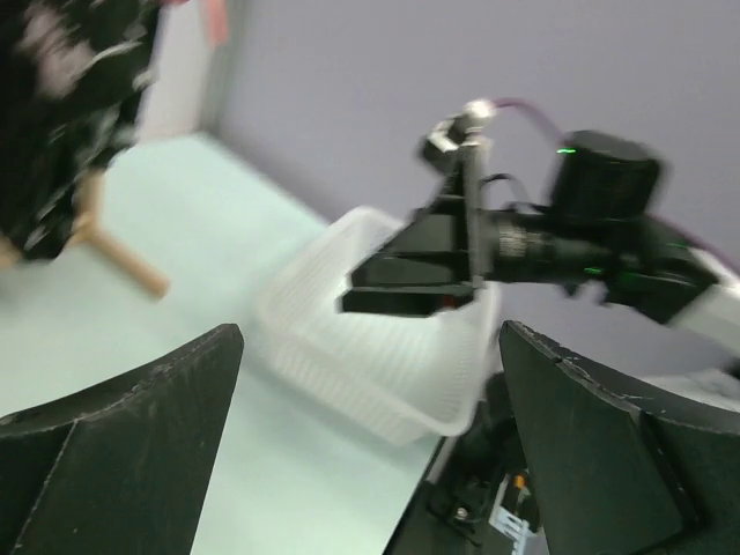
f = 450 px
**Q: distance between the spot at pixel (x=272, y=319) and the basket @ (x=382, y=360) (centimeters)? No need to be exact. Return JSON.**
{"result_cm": 20}

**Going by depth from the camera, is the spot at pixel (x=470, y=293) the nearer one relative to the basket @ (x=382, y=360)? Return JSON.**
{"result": true}

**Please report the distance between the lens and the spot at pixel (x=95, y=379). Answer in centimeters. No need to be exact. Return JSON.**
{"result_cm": 45}

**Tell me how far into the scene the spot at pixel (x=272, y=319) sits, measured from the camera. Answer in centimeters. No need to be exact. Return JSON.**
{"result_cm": 48}

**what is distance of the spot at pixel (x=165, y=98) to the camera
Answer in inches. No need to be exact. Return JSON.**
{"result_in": 33}

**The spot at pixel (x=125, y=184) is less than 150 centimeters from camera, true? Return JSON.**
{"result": true}

